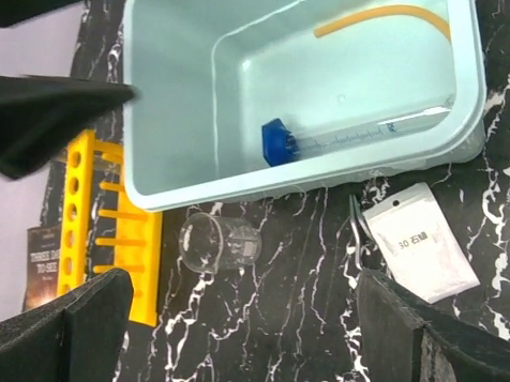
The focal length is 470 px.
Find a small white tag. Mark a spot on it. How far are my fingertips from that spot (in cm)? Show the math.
Where the fingertips would meet: pixel (240, 279), depth: about 14.9 cm
Small white tag: pixel (407, 224), depth: about 38.9 cm
Forward = object depth - fingertip depth = 38.9 - 14.9 = 24.0 cm
Right of the fingertips: about 12.7 cm
Down from the fingertips: about -1.8 cm
Distance = sqrt(forward^2 + right^2 + down^2) = sqrt(24.0^2 + 12.7^2 + (-1.8)^2) = 27.2 cm
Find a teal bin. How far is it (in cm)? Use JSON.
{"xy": [373, 88], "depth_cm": 42.8}
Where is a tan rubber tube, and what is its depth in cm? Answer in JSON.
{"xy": [414, 11], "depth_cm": 40.6}
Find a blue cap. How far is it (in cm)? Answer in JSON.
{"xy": [279, 143], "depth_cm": 43.8}
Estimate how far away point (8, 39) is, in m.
0.717
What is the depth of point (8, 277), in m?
0.815
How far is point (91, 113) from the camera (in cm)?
25.5
